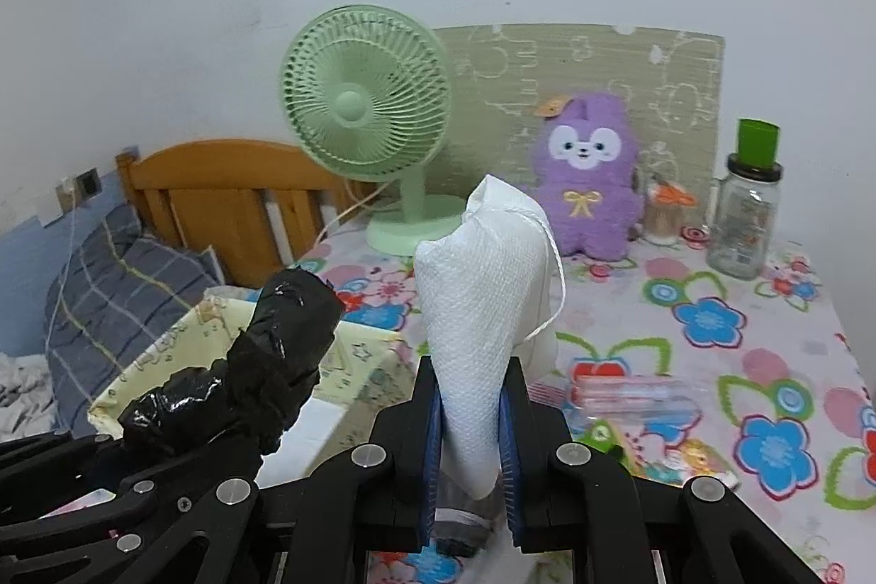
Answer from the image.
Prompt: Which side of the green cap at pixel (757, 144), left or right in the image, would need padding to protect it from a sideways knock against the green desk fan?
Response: Left

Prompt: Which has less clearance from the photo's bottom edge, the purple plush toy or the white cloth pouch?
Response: The white cloth pouch

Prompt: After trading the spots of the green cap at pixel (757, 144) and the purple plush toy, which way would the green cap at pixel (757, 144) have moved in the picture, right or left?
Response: Left

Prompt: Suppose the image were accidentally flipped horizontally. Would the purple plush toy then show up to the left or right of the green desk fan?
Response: Left

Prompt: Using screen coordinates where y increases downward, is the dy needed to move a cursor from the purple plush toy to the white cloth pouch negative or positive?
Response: Positive

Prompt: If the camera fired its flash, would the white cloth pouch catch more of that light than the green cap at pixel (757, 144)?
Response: Yes

